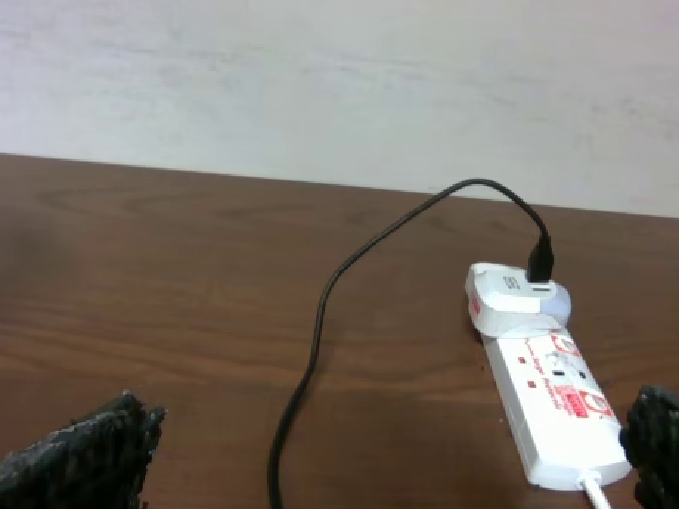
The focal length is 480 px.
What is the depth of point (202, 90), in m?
0.550
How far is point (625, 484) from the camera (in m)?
0.282
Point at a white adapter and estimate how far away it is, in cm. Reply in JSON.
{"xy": [563, 419], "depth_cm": 28.7}
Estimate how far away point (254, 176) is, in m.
0.608
